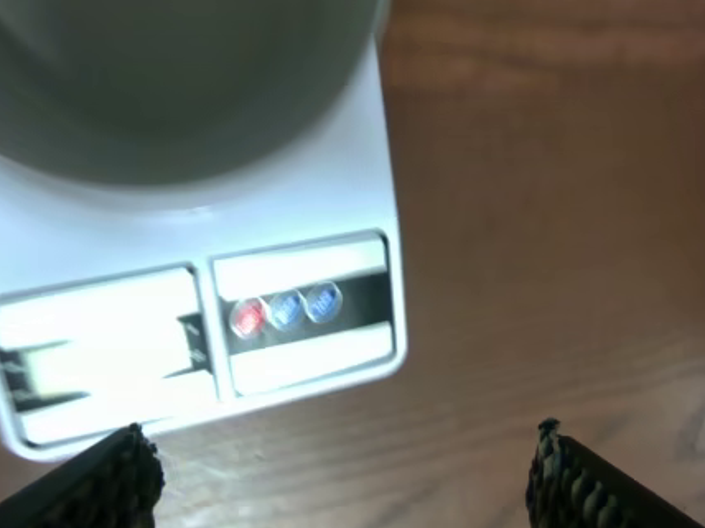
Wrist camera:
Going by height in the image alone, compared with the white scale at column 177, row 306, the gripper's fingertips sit lower.
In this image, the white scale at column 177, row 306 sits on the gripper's left.
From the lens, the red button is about 19.9 cm away.
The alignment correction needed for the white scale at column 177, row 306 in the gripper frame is 6.0 cm left and 2.1 cm down.
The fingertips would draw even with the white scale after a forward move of 9.5 cm.
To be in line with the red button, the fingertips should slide 3.6 cm left.
